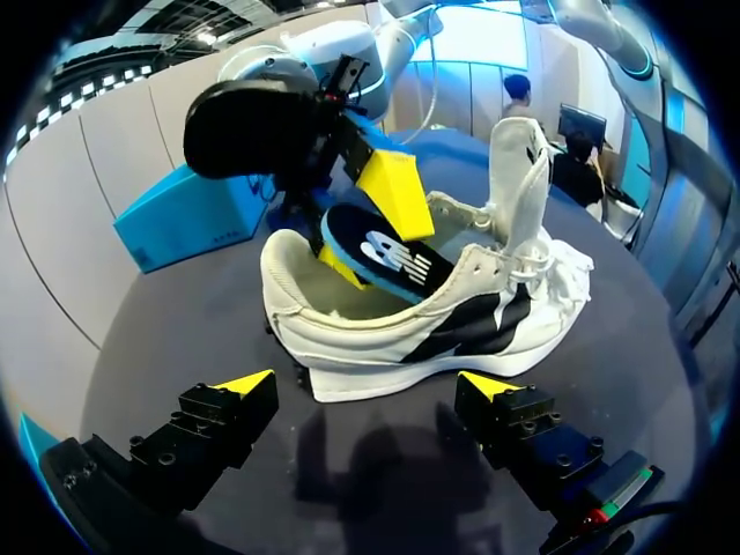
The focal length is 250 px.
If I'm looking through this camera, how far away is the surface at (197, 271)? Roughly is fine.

0.33 m

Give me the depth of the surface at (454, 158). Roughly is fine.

0.54 m

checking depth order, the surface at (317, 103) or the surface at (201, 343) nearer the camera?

The surface at (317, 103)

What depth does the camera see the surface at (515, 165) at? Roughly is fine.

0.12 m

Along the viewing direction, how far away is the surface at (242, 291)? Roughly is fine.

0.28 m

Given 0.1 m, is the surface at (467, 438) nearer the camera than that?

Nope

